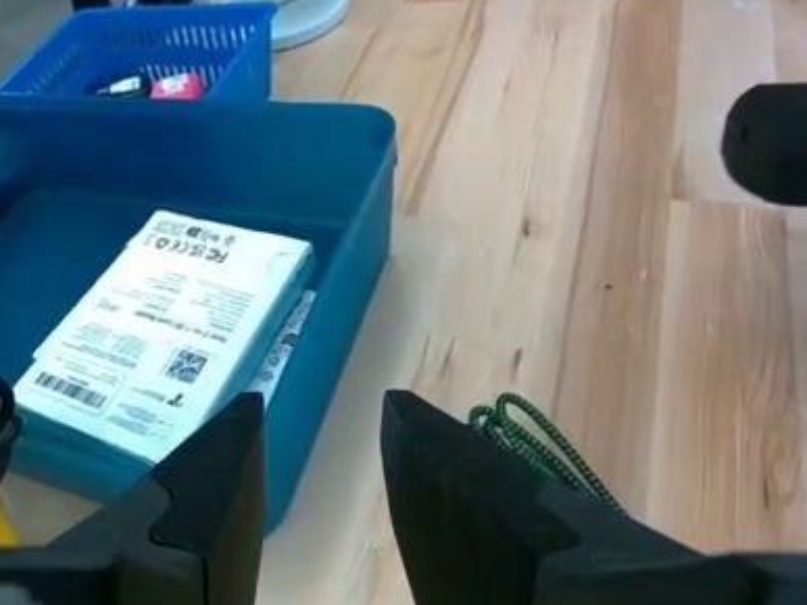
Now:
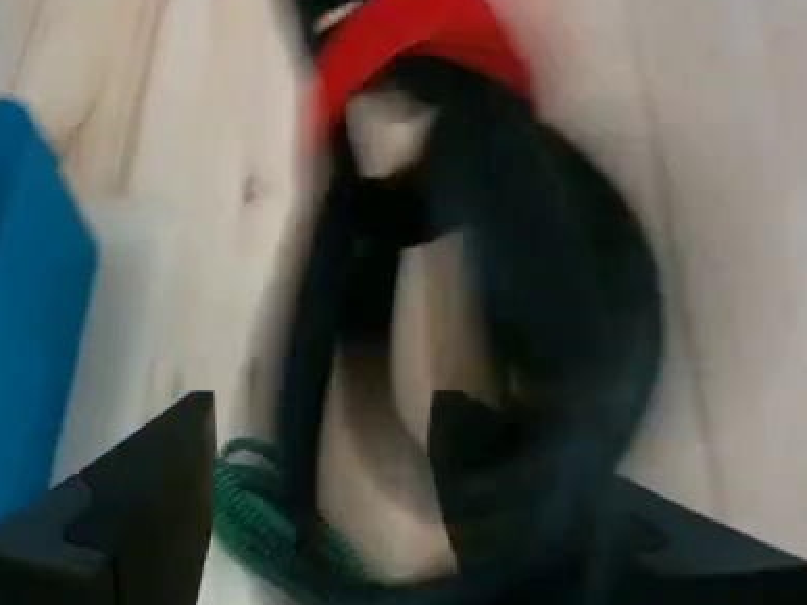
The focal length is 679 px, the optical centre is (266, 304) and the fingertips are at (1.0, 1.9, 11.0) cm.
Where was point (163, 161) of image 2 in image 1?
[450, 198]
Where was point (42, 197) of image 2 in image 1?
[385, 182]
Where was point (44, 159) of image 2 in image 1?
[392, 156]
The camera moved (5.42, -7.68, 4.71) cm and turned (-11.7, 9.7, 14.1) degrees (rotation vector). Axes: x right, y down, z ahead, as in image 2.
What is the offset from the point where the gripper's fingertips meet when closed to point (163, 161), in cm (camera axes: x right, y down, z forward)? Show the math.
Same point in image 1: (450, 198)
Lens distortion: small
Corrected for the turn = (450, 198) rotated by (11.7, -9.7, -14.1) degrees = (290, 26)
Shift in y = 26 - 161 = -135 px
Pixels from centre = 26 - 304 = -278 px
Depth = (focal length × move down - pixels from centre × move ahead) / shift = (679 × (-7.68) - (-278) × 4.71) / (-135) = (-5214.72 - (-1309.38)) / (-135) = -3905.34 / (-135) = 28.9 cm
Right of the camera = (x - centre x) × depth / focal length = (163 - 266) × 28.9 / 679 = -4.4 cm
Down from the camera = (y - centre y) × depth / focal length = (161 - 304) × 28.9 / 679 = -6.1 cm
Offset = (right, down, depth) - fingertips = (-4.4, -6.1, 28.9) - (1.0, 1.9, 11.0) = (-5.4, -8.0, 17.9) cm
Between the fingers? no
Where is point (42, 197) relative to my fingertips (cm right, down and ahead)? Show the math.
Same point in image 1: (385, 182)
Lens distortion: small
Corrected for the turn = (385, 182) rotated by (11.7, -9.7, -14.1) degrees = (221, 22)
Shift in x = 221 - 42 = 179 px
Pixels from centre = 221 - 266 = -45 px
Depth = (focal length × move right - pixels from centre × move ahead) / shift = (679 × 5.42 - (-45) × 4.71) / 179 = (3680.18 - (-211.95)) / 179 = 3892.13 / 179 = 21.7 cm
Right of the camera = (x - centre x) × depth / focal length = (42 - 266) × 21.7 / 679 = -7.2 cm
Down from the camera = (y - centre y) × depth / focal length = (197 - 304) × 21.7 / 679 = -3.4 cm
Offset = (right, down, depth) - fingertips = (-7.2, -3.4, 21.7) - (1.0, 1.9, 11.0) = (-8.2, -5.3, 10.7) cm
Between the fingers? no
